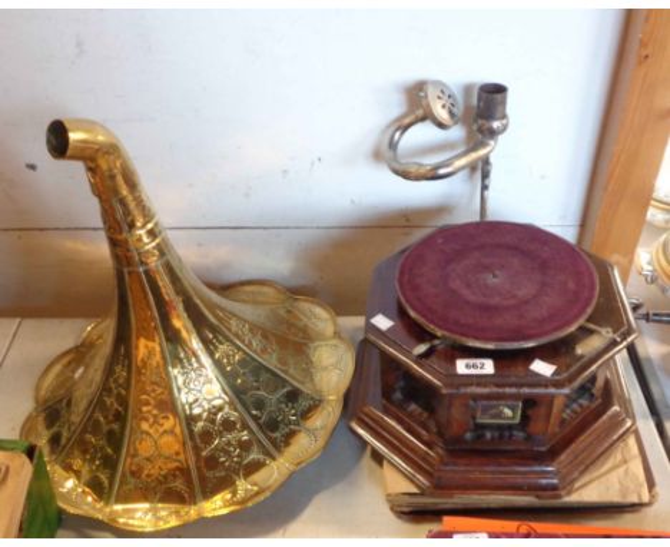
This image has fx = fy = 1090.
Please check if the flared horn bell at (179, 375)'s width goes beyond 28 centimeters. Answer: Yep.
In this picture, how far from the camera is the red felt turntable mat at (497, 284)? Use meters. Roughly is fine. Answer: About 1.37 meters from the camera.
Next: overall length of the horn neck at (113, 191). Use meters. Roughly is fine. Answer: I'd guess 0.20 meters.
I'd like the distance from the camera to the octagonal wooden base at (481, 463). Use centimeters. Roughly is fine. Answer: Approximately 139 centimeters.
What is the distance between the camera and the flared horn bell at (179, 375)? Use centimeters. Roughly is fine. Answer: 140 centimeters from the camera.
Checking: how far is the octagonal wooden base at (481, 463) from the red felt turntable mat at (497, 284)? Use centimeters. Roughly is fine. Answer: Close to 23 centimeters.
